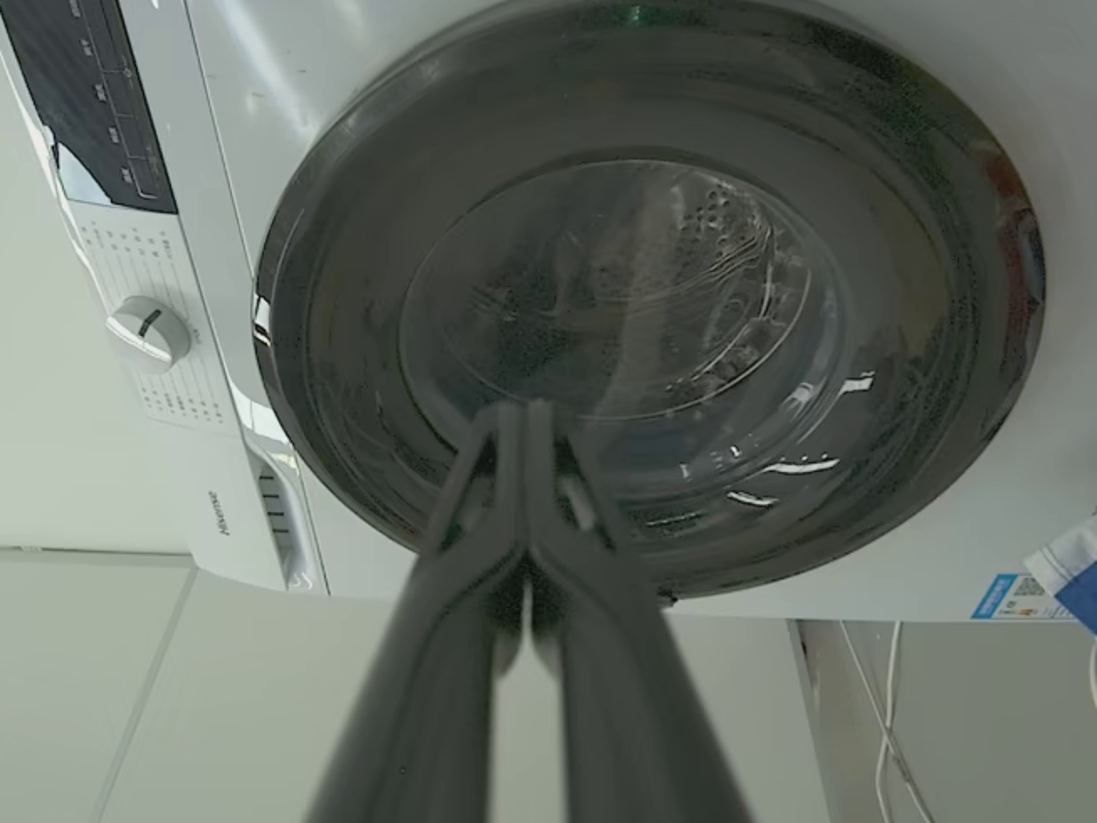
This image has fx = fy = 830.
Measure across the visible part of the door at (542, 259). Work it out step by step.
True size: about 45.3 cm
Edge pixels: (279, 203), (1030, 364)
Apparent size = sqrt((1030 - 279)^2 + (364 - 203)^2) = 768 px
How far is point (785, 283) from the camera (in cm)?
56.0
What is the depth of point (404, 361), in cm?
57.5
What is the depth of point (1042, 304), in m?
0.47
